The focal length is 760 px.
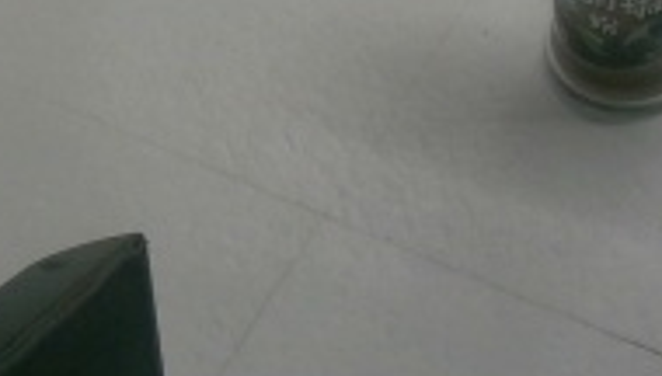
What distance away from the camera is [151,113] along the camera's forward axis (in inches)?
9.16

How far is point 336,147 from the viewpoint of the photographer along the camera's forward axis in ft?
0.69

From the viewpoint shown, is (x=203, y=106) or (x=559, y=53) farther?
(x=203, y=106)

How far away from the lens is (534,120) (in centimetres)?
20.0

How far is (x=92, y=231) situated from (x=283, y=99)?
6.3 cm

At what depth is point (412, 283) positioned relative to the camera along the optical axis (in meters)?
0.18

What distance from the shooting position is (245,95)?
0.748 ft

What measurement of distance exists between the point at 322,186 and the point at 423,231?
0.102 ft

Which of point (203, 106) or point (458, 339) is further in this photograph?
point (203, 106)

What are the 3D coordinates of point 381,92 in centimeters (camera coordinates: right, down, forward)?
(1.5, -2.7, 21.7)

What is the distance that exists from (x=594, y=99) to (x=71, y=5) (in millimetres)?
173

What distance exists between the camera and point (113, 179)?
223 millimetres

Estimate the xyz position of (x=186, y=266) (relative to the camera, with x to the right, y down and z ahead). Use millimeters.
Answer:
(-36, 20, 202)

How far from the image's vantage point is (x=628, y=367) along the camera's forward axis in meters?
0.16

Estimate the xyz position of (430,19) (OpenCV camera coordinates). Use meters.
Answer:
(0.031, -0.051, 0.228)

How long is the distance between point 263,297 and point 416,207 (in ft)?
0.14

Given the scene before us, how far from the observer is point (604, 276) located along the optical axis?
0.565 feet

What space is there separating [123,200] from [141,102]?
34 millimetres

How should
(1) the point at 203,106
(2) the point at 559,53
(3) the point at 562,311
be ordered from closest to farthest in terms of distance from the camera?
(3) the point at 562,311 → (2) the point at 559,53 → (1) the point at 203,106

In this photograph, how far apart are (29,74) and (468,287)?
15.5 centimetres

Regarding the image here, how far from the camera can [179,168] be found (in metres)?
0.22

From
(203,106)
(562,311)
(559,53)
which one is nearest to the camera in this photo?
(562,311)
